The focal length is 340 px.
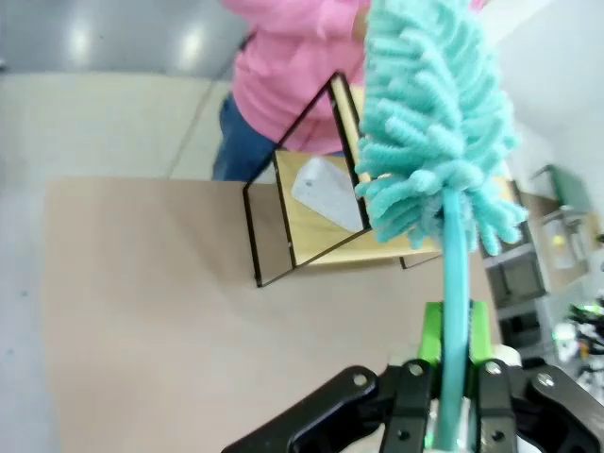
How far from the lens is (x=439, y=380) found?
112 millimetres

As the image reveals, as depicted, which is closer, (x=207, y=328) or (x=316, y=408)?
(x=316, y=408)

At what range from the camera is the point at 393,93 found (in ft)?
0.486

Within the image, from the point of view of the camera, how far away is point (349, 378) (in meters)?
0.099

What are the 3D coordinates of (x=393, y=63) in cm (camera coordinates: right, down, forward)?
(4.1, -8.7, 14.6)

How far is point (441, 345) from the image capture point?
0.387ft

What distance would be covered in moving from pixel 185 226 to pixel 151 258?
0.327 ft

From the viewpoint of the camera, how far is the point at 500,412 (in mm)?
76

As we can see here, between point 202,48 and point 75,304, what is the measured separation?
6.129 feet

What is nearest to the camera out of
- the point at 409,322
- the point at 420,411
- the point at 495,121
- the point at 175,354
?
the point at 420,411

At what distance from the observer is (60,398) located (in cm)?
37.2

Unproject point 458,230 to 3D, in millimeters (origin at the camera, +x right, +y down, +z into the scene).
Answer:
(62, -6, 132)

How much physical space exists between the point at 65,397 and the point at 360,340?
2.228 feet

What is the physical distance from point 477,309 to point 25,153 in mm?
1709

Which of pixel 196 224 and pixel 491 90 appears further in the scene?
pixel 196 224

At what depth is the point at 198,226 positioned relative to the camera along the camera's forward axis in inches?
25.64

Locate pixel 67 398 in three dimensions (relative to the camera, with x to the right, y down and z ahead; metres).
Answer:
(-0.360, 0.230, 0.380)

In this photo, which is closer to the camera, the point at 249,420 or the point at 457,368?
the point at 457,368

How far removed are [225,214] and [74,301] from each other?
0.357 meters

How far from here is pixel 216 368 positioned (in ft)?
1.862

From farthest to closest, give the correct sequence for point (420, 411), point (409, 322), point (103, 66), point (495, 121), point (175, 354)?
point (103, 66) → point (409, 322) → point (175, 354) → point (495, 121) → point (420, 411)

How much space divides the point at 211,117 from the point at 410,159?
1842 millimetres

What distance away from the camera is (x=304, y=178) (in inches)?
20.84
